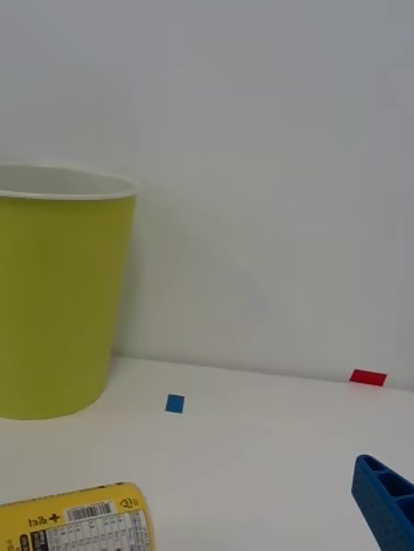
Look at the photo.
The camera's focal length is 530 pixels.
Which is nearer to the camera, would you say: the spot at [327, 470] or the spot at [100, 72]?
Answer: The spot at [327, 470]
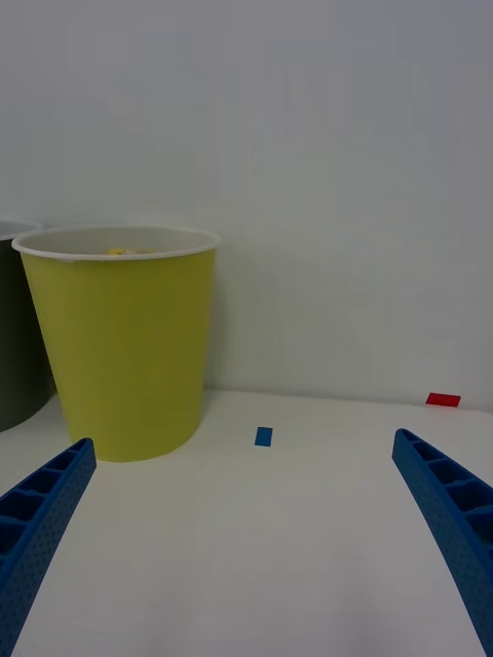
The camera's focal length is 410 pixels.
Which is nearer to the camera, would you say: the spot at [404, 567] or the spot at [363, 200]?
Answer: The spot at [404, 567]
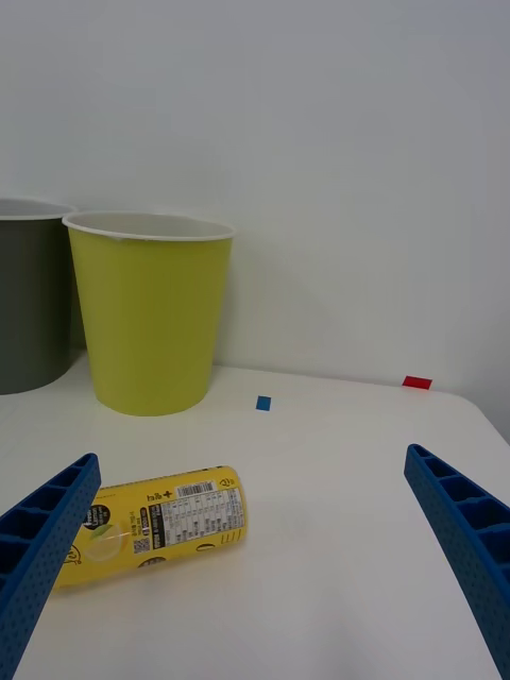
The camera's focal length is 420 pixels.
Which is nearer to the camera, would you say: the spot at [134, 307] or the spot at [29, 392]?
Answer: The spot at [134, 307]
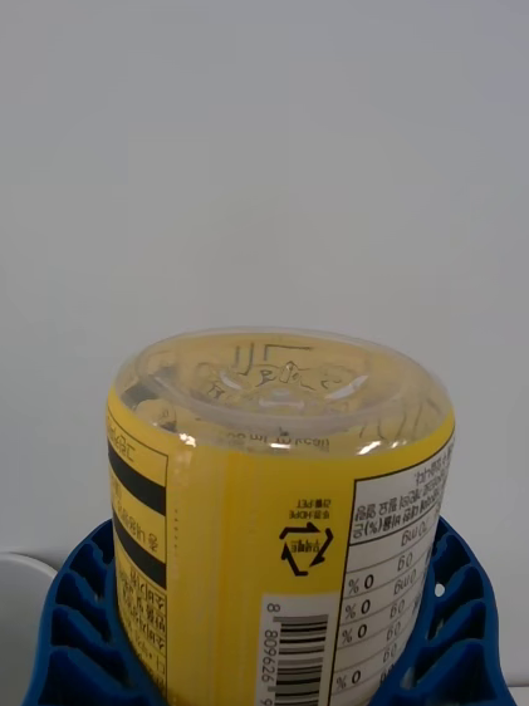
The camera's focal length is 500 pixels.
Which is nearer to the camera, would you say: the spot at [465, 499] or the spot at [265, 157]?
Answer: The spot at [265, 157]
